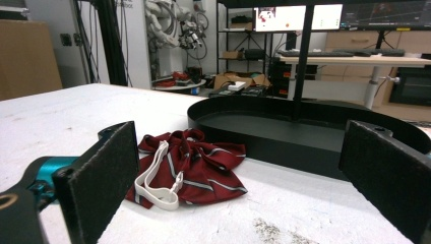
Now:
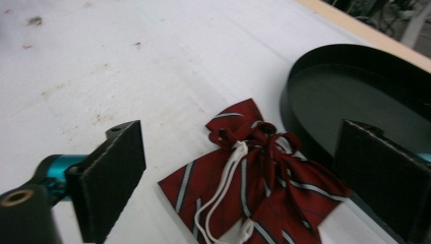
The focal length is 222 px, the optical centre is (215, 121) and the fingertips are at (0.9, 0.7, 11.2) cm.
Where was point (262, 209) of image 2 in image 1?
[189, 173]
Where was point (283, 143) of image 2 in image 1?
[192, 139]
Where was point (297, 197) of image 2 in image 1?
[211, 158]
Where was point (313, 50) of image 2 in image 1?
[200, 101]
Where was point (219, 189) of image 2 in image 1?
[150, 166]
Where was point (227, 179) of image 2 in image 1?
[157, 162]
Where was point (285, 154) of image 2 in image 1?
[196, 142]
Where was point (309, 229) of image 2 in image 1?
[226, 171]
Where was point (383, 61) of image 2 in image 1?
[247, 101]
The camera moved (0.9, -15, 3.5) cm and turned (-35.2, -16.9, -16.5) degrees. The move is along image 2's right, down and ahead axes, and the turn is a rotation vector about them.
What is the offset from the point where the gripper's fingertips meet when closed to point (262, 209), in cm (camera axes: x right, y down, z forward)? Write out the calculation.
Match in image 1: (189, 173)
Lens distortion: small
Without the rotation = (189, 173) rotated by (35.2, 16.9, 16.5) degrees = (263, 32)
Shift in y = 32 - 209 = -177 px
Pixels from centre = 32 - 121 = -89 px
Depth = (focal length · move down - pixels from centre · move ahead) / shift = (222 · (-15) - (-89) · 3.5) / (-177) = (-3330 - (-311.5)) / (-177) = -3018.5 / (-177) = 17.1 cm
Right of the camera = (x - centre x) · depth / focal length = (262 - 215) · 17.1 / 222 = 3.6 cm
Down from the camera = (y - centre y) · depth / focal length = (209 - 121) · 17.1 / 222 = 6.8 cm
Offset = (right, down, depth) - fingertips = (3.6, 6.8, 17.1) - (0.9, 0.7, 11.2) = (2.7, 6.1, 5.9) cm
Would the fingertips close on that exact spot? no
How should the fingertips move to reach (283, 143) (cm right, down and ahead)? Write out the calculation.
Match in image 1: (192, 139)
Lens distortion: small
Without the rotation = (192, 139) rotated by (35.2, 16.9, 16.5) degrees = (279, -8)
Shift in y = -8 - 143 = -151 px
Pixels from centre = -8 - 121 = -129 px
Depth = (focal length · move down - pixels from centre · move ahead) / shift = (222 · (-15) - (-129) · 3.5) / (-151) = (-3330 - (-451.5)) / (-151) = -2878.5 / (-151) = 19.1 cm
Right of the camera = (x - centre x) · depth / focal length = (283 - 215) · 19.1 / 222 = 5.9 cm
Down from the camera = (y - centre y) · depth / focal length = (143 - 121) · 19.1 / 222 = 1.9 cm
Offset = (right, down, depth) - fingertips = (5.9, 1.9, 19.1) - (0.9, 0.7, 11.2) = (5.0, 1.2, 7.9) cm
Would the fingertips close on that exact spot? no
